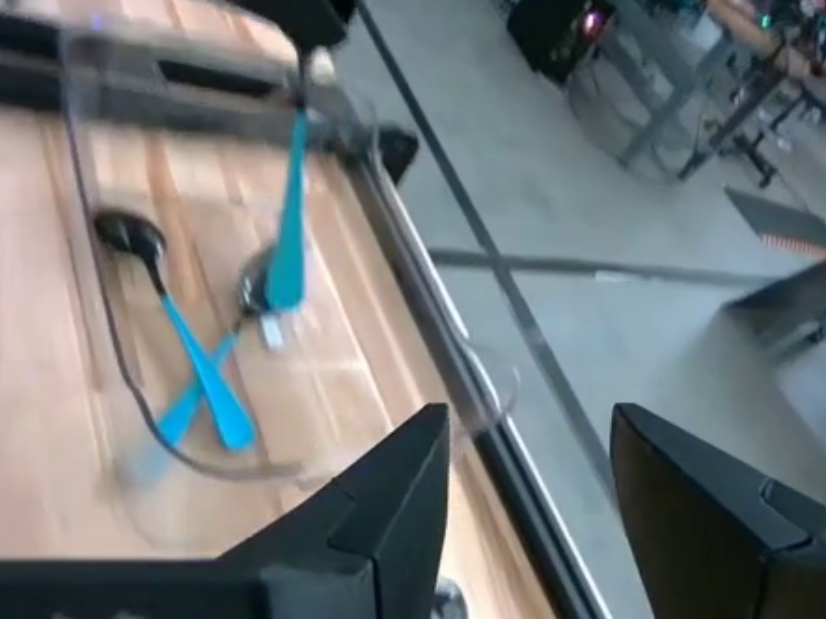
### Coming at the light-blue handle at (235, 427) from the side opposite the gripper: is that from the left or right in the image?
Left.

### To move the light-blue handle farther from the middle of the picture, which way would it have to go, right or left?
Left.

